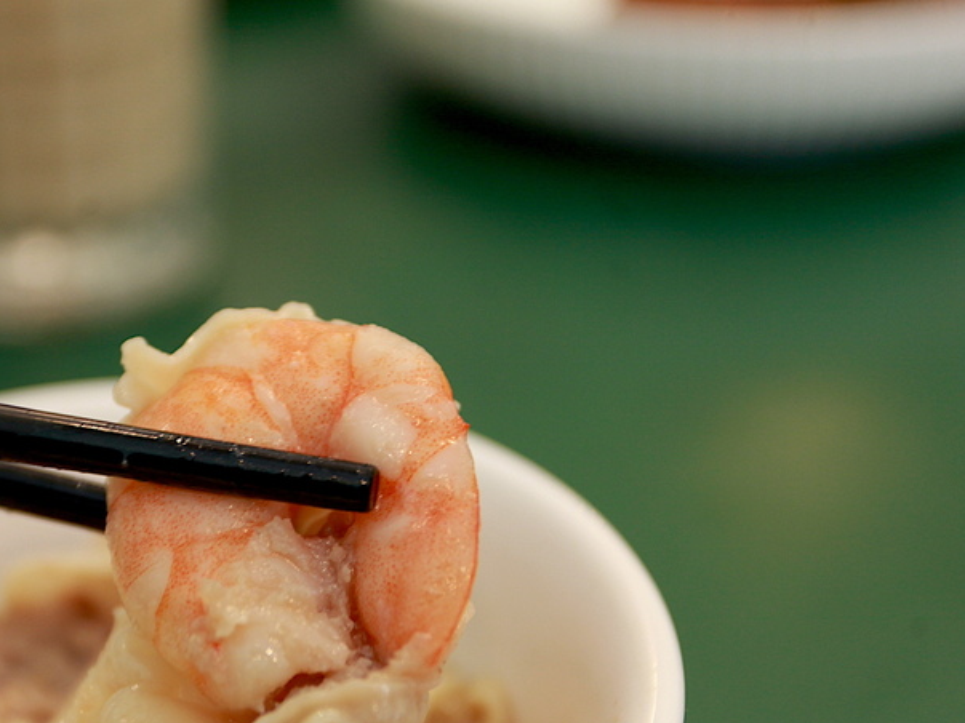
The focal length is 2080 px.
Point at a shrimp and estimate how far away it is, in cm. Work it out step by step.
Pixel: (280, 554)
Edges: (293, 304), (301, 688)
Apparent size = sqrt((301 - 293)^2 + (688 - 304)^2) = 384 px
Actual size: about 3.8 cm
Depth = focal length * actual size / apparent size = 2080 * 3.8 / 384 = 20.6 cm
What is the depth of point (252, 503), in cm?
20.8
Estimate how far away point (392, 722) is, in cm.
20.2
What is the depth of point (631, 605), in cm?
22.5
